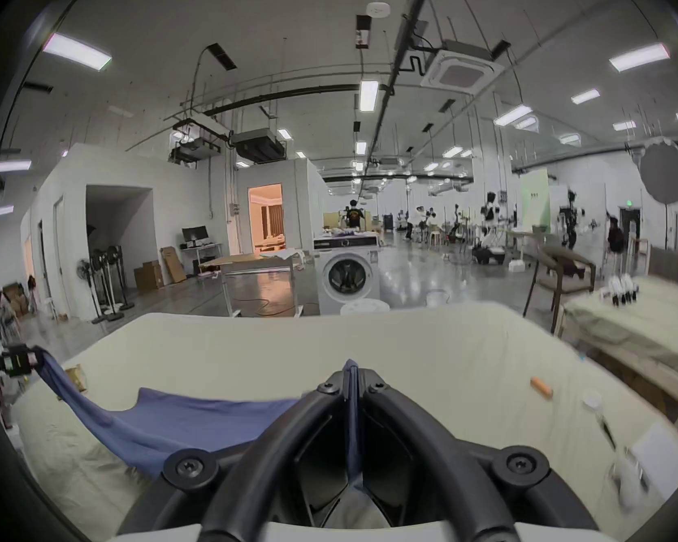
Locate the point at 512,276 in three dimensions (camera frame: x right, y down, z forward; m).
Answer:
(2.952, 0.085, 3.195)

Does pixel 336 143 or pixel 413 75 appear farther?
pixel 336 143

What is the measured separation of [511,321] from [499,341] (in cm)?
18.8

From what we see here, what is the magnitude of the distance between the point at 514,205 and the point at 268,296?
23.521 ft

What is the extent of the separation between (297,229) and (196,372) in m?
6.546

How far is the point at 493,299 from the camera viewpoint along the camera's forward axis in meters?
2.344

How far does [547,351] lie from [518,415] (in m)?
0.323

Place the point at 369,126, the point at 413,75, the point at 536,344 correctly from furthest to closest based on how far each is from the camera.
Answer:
the point at 369,126 > the point at 413,75 > the point at 536,344

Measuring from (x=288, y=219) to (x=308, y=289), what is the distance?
3867 millimetres

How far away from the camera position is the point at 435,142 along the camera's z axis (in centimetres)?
748.8

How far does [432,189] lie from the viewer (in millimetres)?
7494

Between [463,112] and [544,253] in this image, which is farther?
[463,112]

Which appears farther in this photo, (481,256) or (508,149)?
(508,149)

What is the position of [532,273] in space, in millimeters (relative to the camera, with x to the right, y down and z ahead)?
(3525, 29, 3226)

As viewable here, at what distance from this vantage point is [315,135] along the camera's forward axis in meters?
7.931

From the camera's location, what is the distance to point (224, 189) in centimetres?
600.8

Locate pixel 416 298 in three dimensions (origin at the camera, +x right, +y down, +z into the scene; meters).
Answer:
(0.971, 0.341, 2.758)

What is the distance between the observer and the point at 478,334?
2.232 ft

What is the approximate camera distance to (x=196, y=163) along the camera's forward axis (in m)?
5.732

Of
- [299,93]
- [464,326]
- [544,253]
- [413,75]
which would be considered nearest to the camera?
[464,326]

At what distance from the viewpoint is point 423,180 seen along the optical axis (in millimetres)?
7614

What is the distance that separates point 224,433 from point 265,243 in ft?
25.157

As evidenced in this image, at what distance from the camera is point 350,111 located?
7.182m
